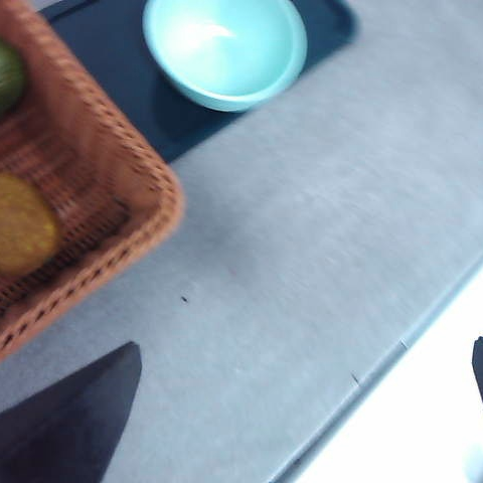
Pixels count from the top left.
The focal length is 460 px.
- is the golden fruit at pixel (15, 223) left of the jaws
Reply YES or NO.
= YES
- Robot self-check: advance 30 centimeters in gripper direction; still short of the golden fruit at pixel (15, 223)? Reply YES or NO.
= NO
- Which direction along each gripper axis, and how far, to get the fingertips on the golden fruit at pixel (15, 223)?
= left: 18.8 centimeters, then down: 2.1 centimeters, then forward: 17.4 centimeters
